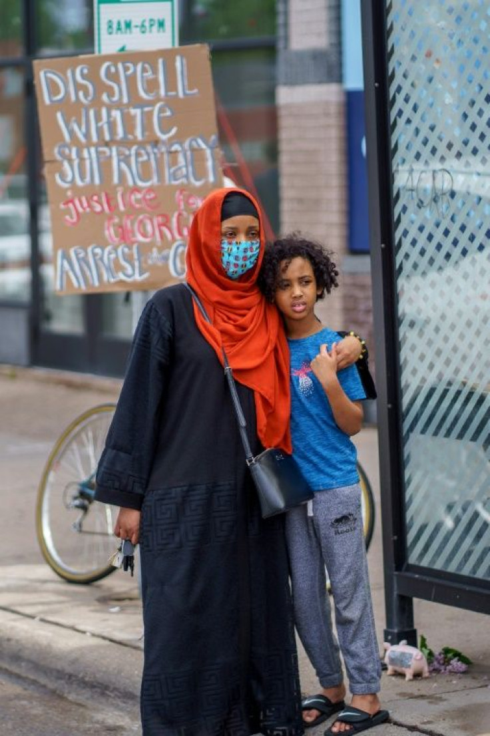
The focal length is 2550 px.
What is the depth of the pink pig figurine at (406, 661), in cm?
889.9
